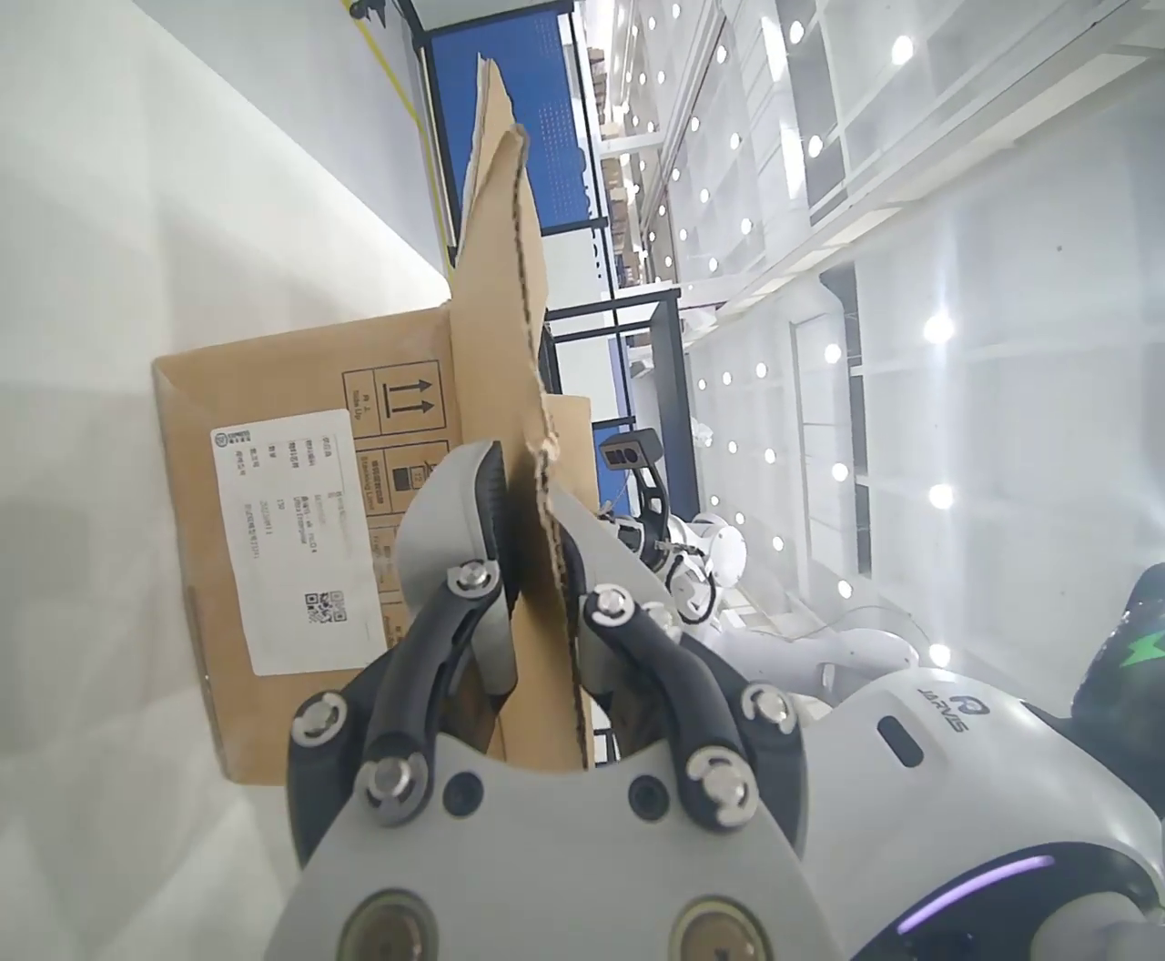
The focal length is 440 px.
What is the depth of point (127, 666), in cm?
17.8
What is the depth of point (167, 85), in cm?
22.8
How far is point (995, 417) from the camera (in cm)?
383.4
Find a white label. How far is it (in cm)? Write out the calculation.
Position in the image: (288, 481)
Opposite edges: (278, 419), (319, 670)
Apparent span = √((319 - 278)² + (670 - 419)²) = 254 px
Physical span ≈ 12.8 cm
Depth = focal length · physical span / apparent span = 440 · 12.8 / 254 = 22.2 cm
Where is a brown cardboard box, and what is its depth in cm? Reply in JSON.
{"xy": [305, 439], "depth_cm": 20.9}
